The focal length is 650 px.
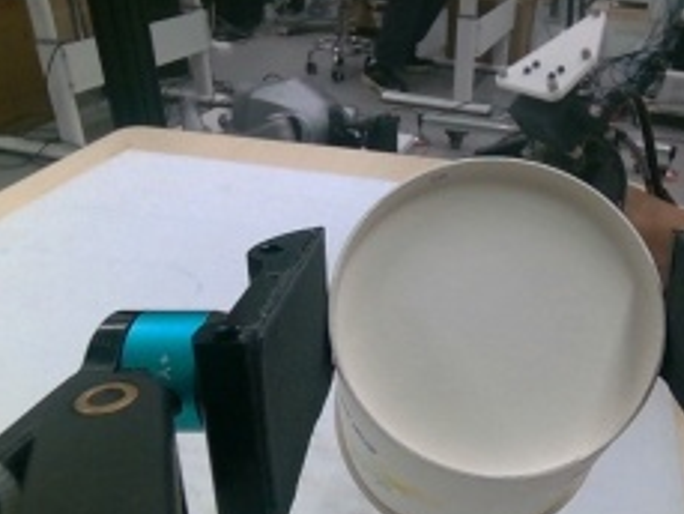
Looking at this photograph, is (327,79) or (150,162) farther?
(327,79)

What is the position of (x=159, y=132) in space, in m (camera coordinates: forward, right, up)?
(0.754, -0.196, 0.136)

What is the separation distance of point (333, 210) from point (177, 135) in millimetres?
271

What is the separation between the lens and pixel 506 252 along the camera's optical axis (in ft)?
0.32

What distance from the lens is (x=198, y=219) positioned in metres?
0.55

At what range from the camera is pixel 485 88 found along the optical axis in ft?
9.09

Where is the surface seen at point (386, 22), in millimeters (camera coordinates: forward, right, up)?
(2918, 208, 1047)

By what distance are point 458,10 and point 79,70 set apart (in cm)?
150.7

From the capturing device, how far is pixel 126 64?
1.38 meters

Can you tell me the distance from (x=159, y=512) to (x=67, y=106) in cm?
227.5

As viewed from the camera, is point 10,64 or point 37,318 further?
point 10,64

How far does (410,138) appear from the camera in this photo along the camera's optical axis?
2304 mm

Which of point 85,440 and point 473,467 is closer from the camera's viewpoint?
point 85,440

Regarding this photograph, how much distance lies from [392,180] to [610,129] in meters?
0.30

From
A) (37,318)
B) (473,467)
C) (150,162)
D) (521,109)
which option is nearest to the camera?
(473,467)

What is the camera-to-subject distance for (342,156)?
0.70m

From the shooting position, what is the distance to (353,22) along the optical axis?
10.917 ft

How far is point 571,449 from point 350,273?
4.2cm

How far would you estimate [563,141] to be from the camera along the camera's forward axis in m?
0.35

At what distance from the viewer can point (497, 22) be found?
289.1 cm

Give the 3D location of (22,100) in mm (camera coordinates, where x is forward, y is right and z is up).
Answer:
(2434, -1088, 541)

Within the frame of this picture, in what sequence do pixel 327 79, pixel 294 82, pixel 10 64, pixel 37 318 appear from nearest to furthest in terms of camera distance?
pixel 37 318 < pixel 294 82 < pixel 10 64 < pixel 327 79
